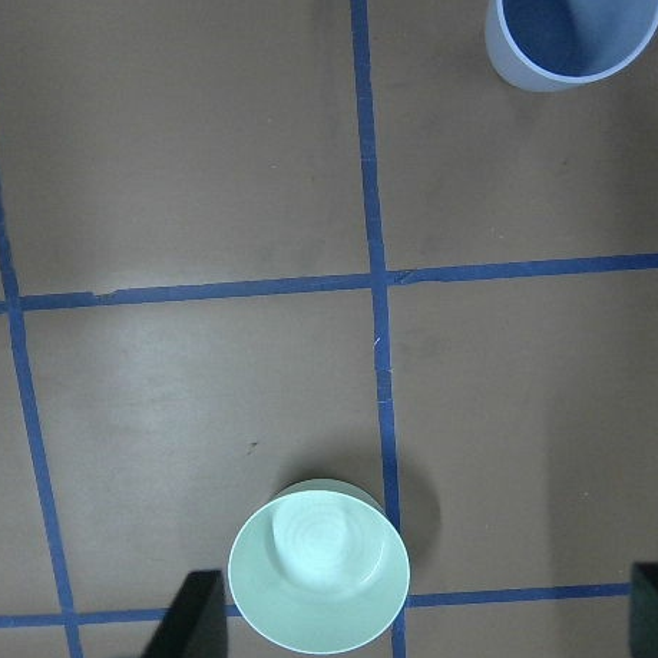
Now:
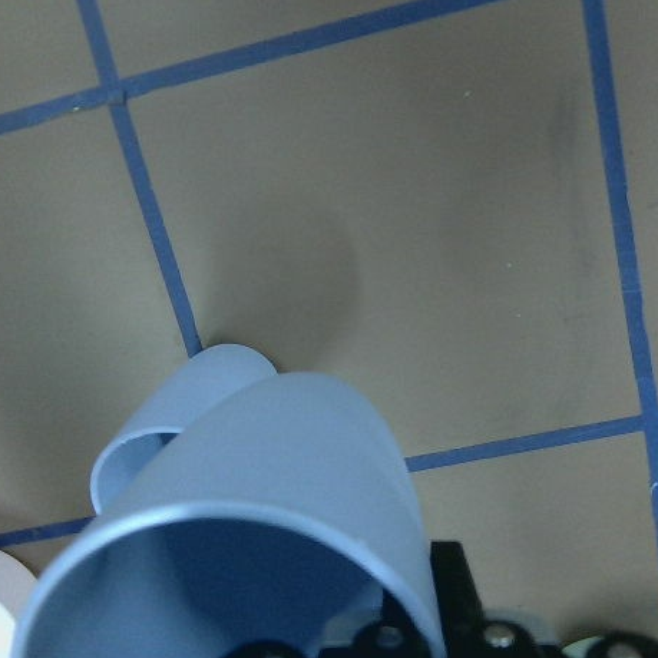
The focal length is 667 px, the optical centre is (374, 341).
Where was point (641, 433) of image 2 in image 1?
[369, 290]
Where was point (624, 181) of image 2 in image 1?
[368, 63]
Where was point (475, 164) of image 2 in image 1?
[248, 27]
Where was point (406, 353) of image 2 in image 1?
[176, 187]
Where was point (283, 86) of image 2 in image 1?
out of view
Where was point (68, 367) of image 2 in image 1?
out of view
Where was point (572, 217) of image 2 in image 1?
[324, 86]
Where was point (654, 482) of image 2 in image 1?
[377, 337]
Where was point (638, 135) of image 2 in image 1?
[381, 26]
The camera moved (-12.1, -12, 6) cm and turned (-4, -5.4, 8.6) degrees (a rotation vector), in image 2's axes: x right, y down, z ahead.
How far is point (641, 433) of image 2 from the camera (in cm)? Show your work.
Same point in image 1: (369, 290)
Lens distortion: small
With the camera's turn undone = (369, 290) rotated by (4, 5.4, -8.6) degrees = (421, 239)
Parallax in x = 421 - 641 = -220 px
Pixels from centre = 421 - 374 = 47 px
Depth = (focal length * move right - pixels from centre * move ahead) / parallax = (667 * (-12.1) - 47 * 6) / (-220) = (-8070.7 - 282) / (-220) = -8352.7 / (-220) = 38.0 cm
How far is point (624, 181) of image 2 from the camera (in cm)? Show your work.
Same point in image 1: (368, 63)
Lens distortion: small
With the camera's turn undone = (368, 63) rotated by (4, 5.4, -8.6) degrees = (385, 6)
Parallax in x = 385 - 624 = -239 px
Pixels from centre = 385 - 374 = 11 px
Depth = (focal length * move right - pixels from centre * move ahead) / parallax = (667 * (-12.1) - 11 * 6) / (-239) = (-8070.7 - 66) / (-239) = -8136.7 / (-239) = 34.0 cm
